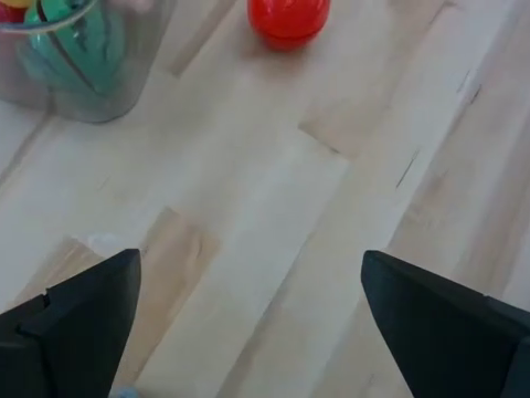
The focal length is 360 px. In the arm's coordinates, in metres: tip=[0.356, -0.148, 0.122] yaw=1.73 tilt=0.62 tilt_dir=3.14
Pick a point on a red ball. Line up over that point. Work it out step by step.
Red ball: pixel (287, 21)
Going straight down, the gripper lands at: (217, 281)
Error right in the image ≈ 0.042 m
Error up in the image ≈ 0.158 m
Image right, in the arm's axes = (cos(yaw), sin(yaw)) = (cos(1.73), sin(1.73)) = (-0.159, 0.987)
Image up, in the arm's axes = (-sin(yaw), cos(yaw)) = (-0.987, -0.159)
Move = error right * image right + error up * image up = 0.042 * (-0.159, 0.987) + 0.158 * (-0.987, -0.159) = (-0.163, 0.016) m
Target = tip + move = (0.356, -0.148) + (-0.163, 0.016) = (0.193, -0.132) m
Length of the move = sqrt((-0.163)^2 + 0.016^2) = 0.164 m
Already lined up (within 0.02 m)? 0.164 >= 0.02, so no
